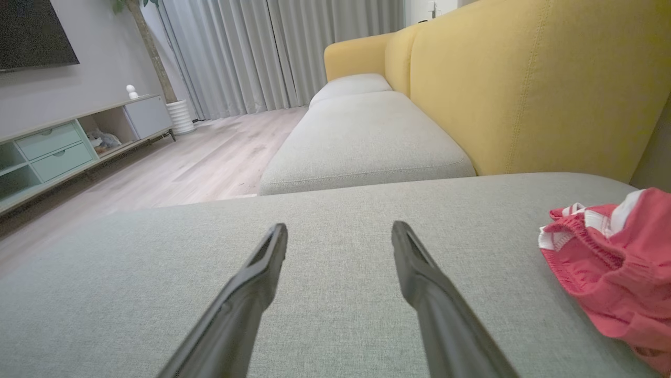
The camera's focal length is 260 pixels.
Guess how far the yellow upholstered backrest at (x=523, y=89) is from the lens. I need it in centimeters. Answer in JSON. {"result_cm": 48.2}
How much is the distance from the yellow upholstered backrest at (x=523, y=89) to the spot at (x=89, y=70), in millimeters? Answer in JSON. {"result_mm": 3294}
